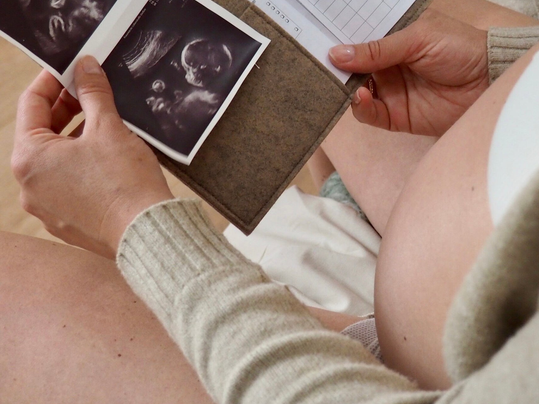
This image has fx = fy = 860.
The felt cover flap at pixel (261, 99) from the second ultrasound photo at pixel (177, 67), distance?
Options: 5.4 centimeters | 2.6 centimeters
5.4 centimeters
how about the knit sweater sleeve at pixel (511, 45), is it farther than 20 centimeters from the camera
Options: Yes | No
Yes
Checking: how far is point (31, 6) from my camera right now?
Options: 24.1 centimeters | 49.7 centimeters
49.7 centimeters
